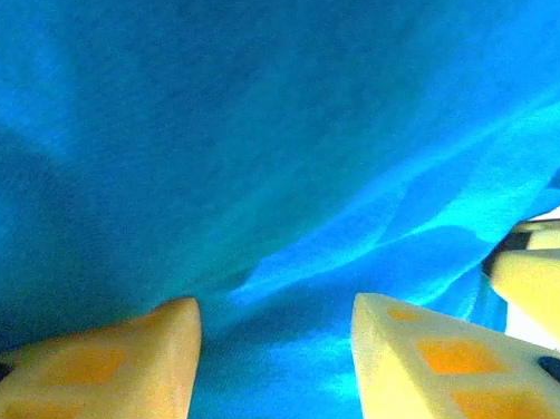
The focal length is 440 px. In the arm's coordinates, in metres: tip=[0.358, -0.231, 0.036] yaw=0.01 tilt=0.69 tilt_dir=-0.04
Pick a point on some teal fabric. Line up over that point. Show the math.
Teal fabric: pixel (199, 42)
Going straight down, the gripper lands at: (252, 299)
Gap right in the image ≈ -0.008 m
Gap up in the image ≈ 0.058 m
Image right, in the arm's axes = (cos(yaw), sin(yaw)) = (cos(0.01), sin(0.01)) = (1.000, 0.010)
Image up, in the arm's axes = (-sin(yaw), cos(yaw)) = (-0.010, 1.000)
Move = gap right · image right + gap up · image up = -0.008 · (1.000, 0.010) + 0.058 · (-0.010, 1.000) = (-0.009, 0.058) m
Goal = tip + move = (0.358, -0.231) + (-0.009, 0.058) = (0.349, -0.173) m
Distance to move = √((-0.009)² + 0.058²) = 0.059 m
Lined up before the move (within 0.02 m)? 0.059 ≥ 0.02, so no
